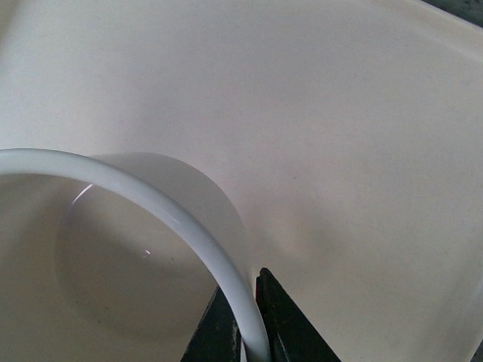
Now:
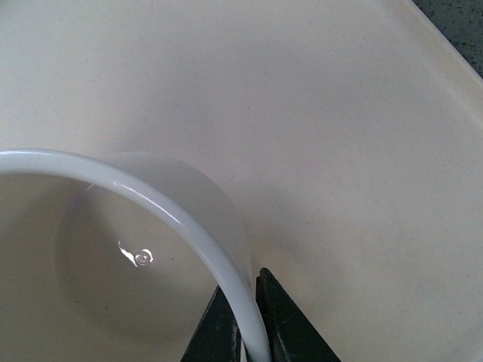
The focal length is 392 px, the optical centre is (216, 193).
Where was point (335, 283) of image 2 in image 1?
[338, 223]
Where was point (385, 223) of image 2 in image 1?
[364, 154]
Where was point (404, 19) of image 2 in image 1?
out of view
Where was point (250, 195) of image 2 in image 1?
[235, 173]
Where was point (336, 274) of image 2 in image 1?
[335, 215]
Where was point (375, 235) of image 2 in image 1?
[359, 168]
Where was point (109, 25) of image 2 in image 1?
[70, 77]
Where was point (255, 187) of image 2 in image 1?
[237, 165]
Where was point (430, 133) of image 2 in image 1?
[376, 60]
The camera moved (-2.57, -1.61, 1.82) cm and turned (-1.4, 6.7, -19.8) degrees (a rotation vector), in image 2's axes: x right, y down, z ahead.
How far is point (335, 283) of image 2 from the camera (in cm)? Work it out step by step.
Same point in image 1: (338, 223)
Lens distortion: small
With the camera's turn undone = (338, 223) rotated by (1.4, -6.7, 19.8) degrees = (275, 244)
Shift in x = 275 - 335 = -60 px
Pixels from centre = 275 - 216 = 59 px
Depth = (focal length * move right - pixels from centre * move ahead) / shift = (392 * (-2.57) - 59 * 1.82) / (-60) = (-1007.44 - 107.38) / (-60) = -1114.82 / (-60) = 18.6 cm
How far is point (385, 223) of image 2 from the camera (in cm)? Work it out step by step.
Same point in image 1: (364, 154)
Lens distortion: small
With the camera's turn undone = (364, 154) rotated by (1.4, -6.7, 19.8) degrees = (320, 189)
Shift in x = 320 - 385 = -65 px
Pixels from centre = 320 - 216 = 104 px
Depth = (focal length * move right - pixels from centre * move ahead) / shift = (392 * (-2.57) - 104 * 1.82) / (-65) = (-1007.44 - 189.28) / (-65) = -1196.72 / (-65) = 18.4 cm
